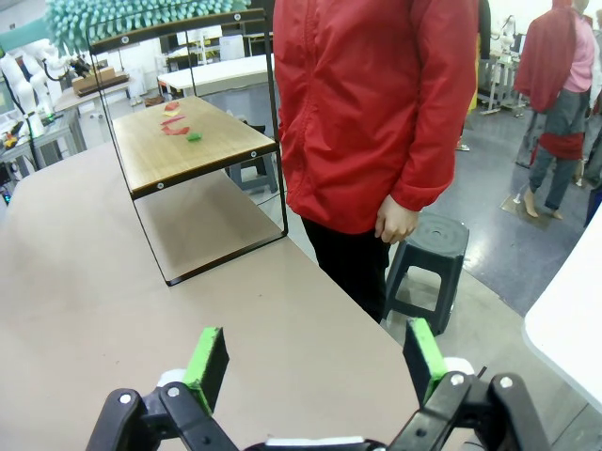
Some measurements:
Input: In this picture, how far from the camera is the spot at (482,147) (centimetres)? Roughly is fine.
Output: around 285 cm
Input: Is the spot at (328,175) nearer to the camera than the spot at (219,360), or the other way round?
Output: the spot at (219,360)
Input: The dark stool located at (424,245) — depth (centimetres)? Roughly is fine.
Output: around 118 cm
